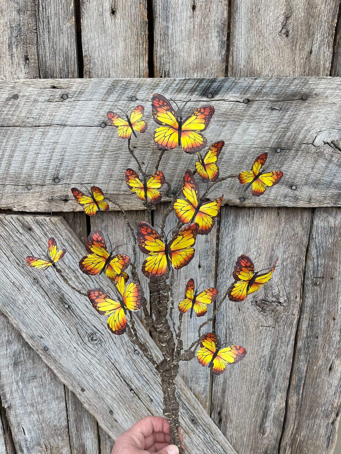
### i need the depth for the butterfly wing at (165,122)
The depth is 65.6 centimetres.

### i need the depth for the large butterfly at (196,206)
The depth is 64.7 centimetres.

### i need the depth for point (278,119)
The depth is 93.9 centimetres.

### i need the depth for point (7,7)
The depth is 92.4 centimetres.

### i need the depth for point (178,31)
The depth is 92.7 centimetres.

